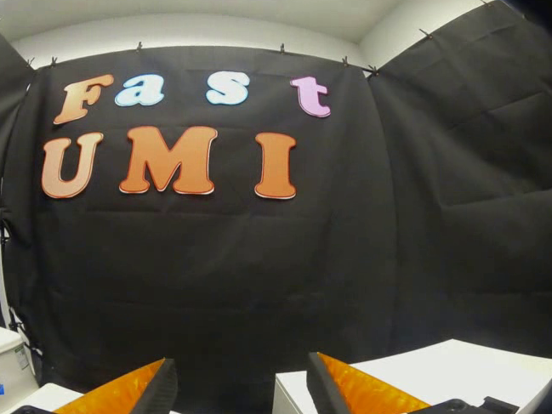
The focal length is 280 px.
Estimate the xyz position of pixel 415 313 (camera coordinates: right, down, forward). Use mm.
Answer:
(653, 516, 1068)

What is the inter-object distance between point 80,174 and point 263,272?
937 mm

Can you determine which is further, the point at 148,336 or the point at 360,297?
the point at 360,297

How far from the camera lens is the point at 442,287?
0.97 meters

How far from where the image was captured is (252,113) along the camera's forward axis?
121.6cm

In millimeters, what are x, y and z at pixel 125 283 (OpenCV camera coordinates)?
(-613, 343, 976)

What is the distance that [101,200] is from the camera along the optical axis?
1.00 meters

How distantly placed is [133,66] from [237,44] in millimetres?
602

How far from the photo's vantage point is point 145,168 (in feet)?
3.48

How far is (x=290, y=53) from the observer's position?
1391 millimetres

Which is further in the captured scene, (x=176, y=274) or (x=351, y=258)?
(x=351, y=258)

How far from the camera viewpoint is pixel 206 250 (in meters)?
1.06

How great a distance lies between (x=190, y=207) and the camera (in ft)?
3.52

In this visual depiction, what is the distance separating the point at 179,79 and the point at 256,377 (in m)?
1.68

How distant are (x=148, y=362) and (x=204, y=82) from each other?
1.53 m

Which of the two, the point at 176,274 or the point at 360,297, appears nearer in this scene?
the point at 176,274

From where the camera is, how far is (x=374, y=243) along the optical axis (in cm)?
120.8

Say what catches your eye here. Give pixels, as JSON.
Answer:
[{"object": "white cabinet", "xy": [458, 376]}]
